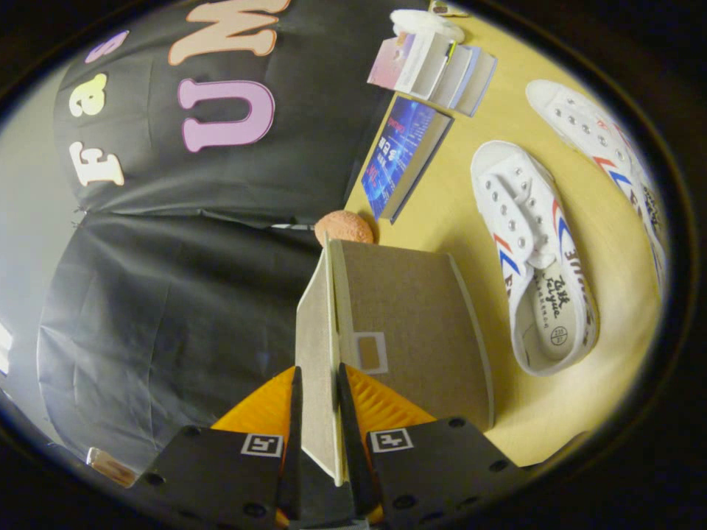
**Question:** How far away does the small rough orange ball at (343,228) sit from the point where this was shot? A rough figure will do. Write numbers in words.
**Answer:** Twenty-one inches.

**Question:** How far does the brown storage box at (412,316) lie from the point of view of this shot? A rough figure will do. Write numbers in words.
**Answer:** Eight inches.

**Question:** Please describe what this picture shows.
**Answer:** A gripper with orange and black jaws reaches toward a greyish-brown box on a yellowish surface, with white shoes, books and a black covering bearing colourful letters nearby.

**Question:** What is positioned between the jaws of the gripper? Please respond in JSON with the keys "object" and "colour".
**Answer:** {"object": "fabric-like box or its lid", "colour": "greyish brown"}

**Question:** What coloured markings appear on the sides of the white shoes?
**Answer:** Red and blue stripes

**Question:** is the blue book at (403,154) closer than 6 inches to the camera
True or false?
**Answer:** False.

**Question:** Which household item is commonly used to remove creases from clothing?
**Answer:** An iron

